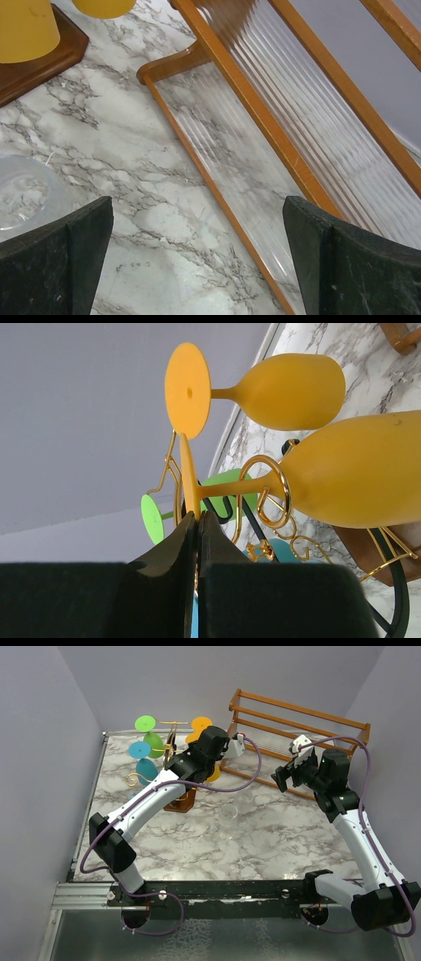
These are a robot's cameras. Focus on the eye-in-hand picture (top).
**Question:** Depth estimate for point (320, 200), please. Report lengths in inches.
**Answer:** approx. 11.2 inches

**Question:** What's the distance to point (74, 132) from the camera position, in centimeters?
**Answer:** approx. 42.2 centimeters

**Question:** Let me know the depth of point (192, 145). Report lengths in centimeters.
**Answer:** approx. 45.3 centimeters

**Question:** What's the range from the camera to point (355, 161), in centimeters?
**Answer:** approx. 50.3 centimeters

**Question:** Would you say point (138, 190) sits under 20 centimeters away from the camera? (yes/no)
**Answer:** no

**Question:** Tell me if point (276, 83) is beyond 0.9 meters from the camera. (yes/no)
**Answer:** no

